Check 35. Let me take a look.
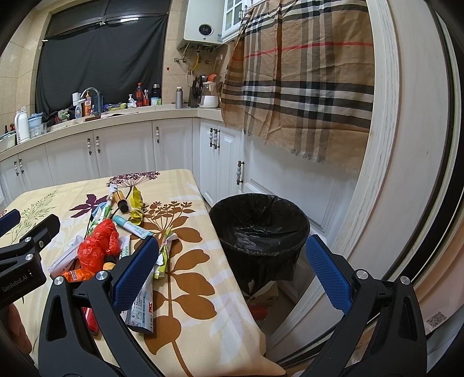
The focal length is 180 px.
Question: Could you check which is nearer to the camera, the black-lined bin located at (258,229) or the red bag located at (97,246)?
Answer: the red bag

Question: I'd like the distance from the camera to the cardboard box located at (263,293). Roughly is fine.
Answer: approximately 50 centimetres

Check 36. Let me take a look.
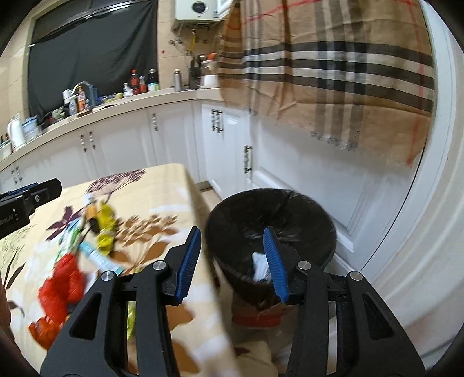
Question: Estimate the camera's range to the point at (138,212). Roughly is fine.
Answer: approximately 27 centimetres

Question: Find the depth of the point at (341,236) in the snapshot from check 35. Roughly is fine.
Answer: approximately 21 centimetres

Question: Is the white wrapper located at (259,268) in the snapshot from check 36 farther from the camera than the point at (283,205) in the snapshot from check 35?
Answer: no

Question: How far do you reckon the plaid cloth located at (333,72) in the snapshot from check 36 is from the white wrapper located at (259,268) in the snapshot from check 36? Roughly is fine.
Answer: approximately 43 centimetres

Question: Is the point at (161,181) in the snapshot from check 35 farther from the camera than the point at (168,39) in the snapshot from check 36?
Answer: no

